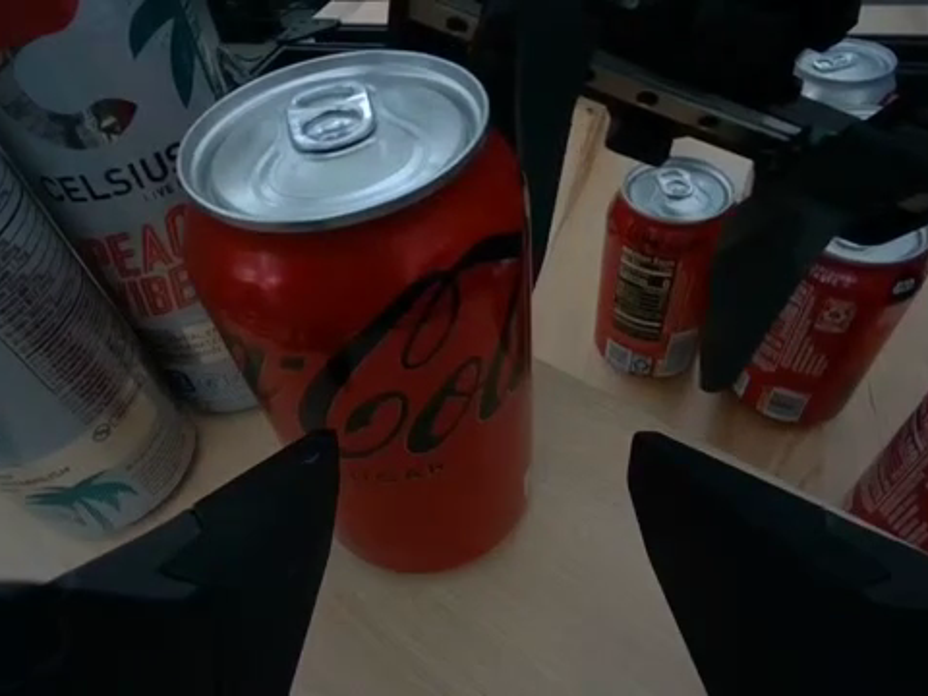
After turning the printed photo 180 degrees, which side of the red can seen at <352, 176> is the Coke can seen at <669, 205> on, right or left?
Left

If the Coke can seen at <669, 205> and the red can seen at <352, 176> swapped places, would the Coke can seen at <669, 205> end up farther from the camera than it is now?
No

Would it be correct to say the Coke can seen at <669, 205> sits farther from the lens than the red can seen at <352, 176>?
Yes

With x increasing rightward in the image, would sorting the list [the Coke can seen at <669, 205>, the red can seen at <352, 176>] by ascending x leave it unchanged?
No

